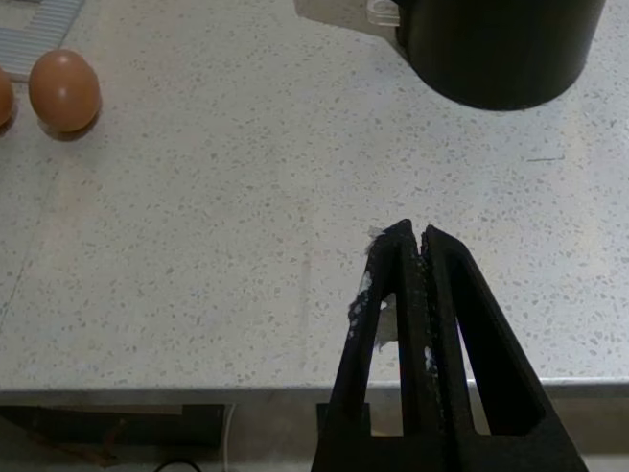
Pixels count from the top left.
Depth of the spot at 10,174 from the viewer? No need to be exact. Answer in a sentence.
Along the camera's viewing axis, the spot at 10,174 is 43 cm out.
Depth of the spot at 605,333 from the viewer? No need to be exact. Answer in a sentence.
Along the camera's viewing axis, the spot at 605,333 is 34 cm out.
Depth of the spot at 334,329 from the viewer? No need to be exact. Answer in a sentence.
Along the camera's viewing axis, the spot at 334,329 is 36 cm out.
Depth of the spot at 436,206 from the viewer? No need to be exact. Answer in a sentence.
Along the camera's viewing axis, the spot at 436,206 is 39 cm out.
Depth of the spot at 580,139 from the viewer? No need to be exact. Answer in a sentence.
Along the camera's viewing axis, the spot at 580,139 is 41 cm out.
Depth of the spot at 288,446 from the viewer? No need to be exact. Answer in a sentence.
Along the camera's viewing axis, the spot at 288,446 is 114 cm out.
